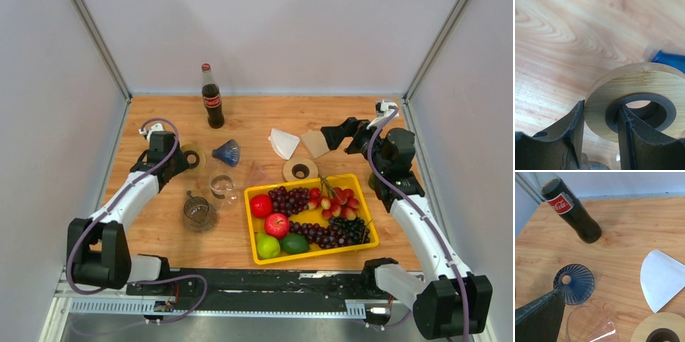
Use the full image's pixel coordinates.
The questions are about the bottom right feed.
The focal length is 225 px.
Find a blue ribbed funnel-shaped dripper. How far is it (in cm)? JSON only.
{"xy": [573, 283], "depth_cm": 52.9}
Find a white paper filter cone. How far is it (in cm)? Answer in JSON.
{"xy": [664, 277], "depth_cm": 46.4}
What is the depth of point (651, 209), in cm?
60.6
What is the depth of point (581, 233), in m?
0.604
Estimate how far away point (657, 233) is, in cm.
55.2
